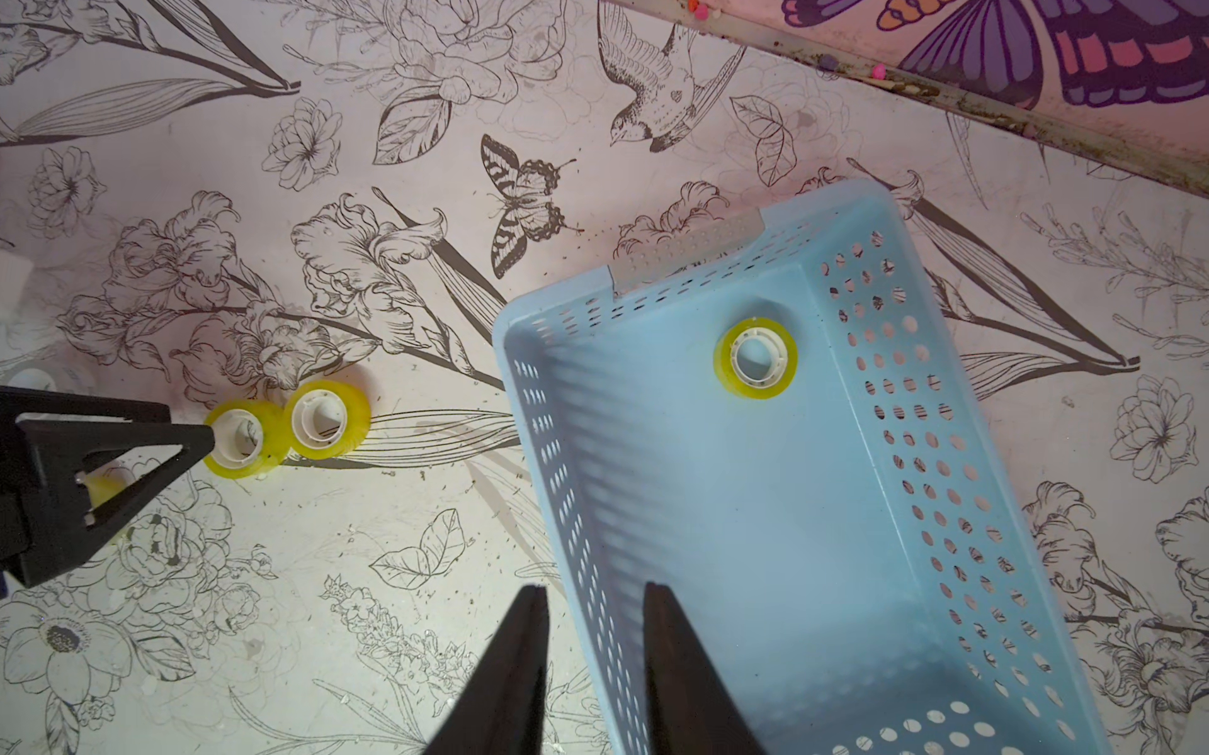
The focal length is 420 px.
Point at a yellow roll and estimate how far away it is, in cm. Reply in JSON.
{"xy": [329, 407], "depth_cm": 29.2}
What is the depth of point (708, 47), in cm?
30.7
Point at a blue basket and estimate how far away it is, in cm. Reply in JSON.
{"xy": [820, 514], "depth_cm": 28.0}
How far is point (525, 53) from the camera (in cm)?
31.0
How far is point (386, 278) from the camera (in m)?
0.298
